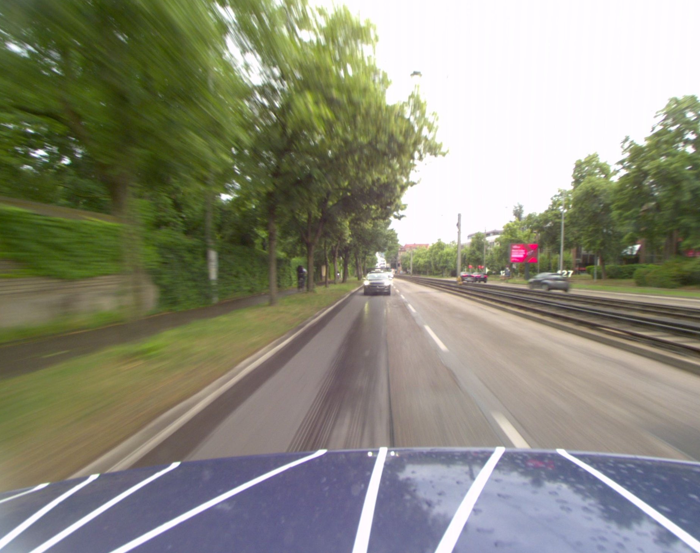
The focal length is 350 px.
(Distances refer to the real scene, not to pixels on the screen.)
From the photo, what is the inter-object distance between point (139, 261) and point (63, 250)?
2.33 m

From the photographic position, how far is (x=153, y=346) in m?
6.75

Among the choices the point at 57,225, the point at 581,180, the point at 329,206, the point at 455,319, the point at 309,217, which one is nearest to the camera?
the point at 57,225

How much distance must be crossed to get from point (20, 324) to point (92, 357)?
6.16 ft

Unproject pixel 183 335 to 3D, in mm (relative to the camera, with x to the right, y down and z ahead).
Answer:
(-3526, 1268, 7881)

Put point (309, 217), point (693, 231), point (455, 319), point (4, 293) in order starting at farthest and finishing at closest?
point (693, 231) > point (309, 217) > point (455, 319) > point (4, 293)

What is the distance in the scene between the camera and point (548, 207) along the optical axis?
149 ft

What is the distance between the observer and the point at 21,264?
7.11m

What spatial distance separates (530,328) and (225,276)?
12414 millimetres

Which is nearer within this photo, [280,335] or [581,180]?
[280,335]

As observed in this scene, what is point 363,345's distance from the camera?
25.3ft

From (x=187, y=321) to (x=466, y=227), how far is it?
96.6ft

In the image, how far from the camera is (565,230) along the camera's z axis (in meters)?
41.9

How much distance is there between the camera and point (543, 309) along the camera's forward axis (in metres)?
13.2

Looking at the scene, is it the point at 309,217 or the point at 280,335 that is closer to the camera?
the point at 280,335

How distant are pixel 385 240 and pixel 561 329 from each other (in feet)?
94.7

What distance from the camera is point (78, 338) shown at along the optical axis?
26.1ft

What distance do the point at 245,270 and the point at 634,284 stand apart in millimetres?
33777

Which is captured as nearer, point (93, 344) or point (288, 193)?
point (93, 344)

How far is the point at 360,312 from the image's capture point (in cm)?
1368

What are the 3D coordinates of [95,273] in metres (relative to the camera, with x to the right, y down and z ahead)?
(-5.97, -0.06, 8.88)

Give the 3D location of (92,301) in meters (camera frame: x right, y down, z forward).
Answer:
(-6.01, 0.58, 8.85)

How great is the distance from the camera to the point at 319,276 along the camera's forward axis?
136ft
